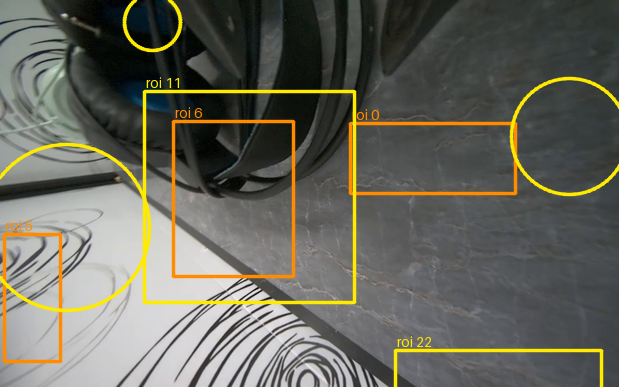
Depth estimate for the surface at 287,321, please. 23.3 centimeters
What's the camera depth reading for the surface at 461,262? 10.7 centimeters
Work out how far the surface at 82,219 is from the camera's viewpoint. 43.5 centimeters
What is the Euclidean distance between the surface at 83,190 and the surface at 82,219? 21.4 centimeters
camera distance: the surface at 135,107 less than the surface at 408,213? no
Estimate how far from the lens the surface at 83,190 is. 57.8 centimeters
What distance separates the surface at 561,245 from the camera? 8.4 centimeters
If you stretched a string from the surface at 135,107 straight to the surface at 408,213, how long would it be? 18.4 centimeters
